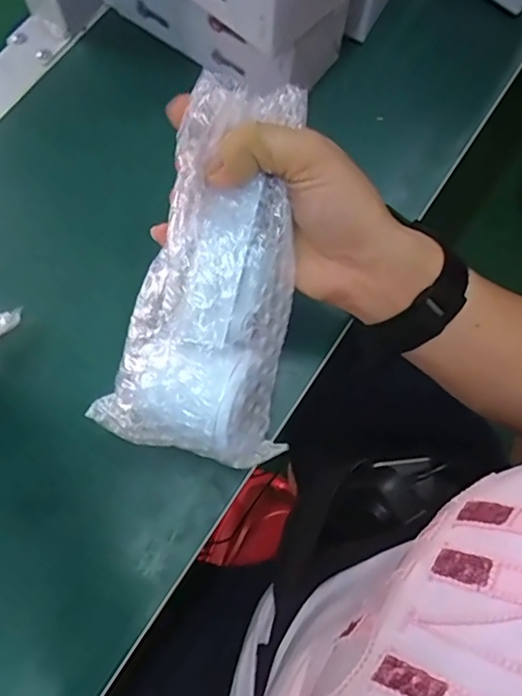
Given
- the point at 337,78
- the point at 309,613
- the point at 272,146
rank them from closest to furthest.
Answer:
the point at 272,146, the point at 309,613, the point at 337,78

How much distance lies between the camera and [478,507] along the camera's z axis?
240 mm

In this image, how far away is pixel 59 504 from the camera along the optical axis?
38.6cm

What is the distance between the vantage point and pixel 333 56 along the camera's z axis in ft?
1.307

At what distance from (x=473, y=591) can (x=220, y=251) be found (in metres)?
0.178

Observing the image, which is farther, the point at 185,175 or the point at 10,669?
the point at 10,669

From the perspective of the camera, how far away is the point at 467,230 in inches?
52.63

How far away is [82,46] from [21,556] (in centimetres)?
37.4

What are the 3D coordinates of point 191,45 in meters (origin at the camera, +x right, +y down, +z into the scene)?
(-0.050, -0.221, 0.402)

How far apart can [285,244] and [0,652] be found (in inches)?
11.71

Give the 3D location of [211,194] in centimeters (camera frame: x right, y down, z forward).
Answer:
(-2.4, -7.5, 26.8)

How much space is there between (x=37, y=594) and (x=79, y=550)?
36 mm

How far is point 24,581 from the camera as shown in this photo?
1.178ft

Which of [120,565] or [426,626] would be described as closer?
[426,626]

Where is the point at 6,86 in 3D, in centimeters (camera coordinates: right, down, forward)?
(-19.0, -19.5, 41.1)

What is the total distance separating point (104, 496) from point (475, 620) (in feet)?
0.886

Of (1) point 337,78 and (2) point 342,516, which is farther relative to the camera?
(1) point 337,78

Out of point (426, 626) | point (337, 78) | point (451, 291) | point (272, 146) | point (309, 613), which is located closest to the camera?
point (426, 626)

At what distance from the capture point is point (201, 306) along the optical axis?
0.822ft

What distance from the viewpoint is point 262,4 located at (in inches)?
11.96

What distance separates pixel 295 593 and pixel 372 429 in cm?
19.1

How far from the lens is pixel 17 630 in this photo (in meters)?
0.343

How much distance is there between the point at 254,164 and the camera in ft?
0.845
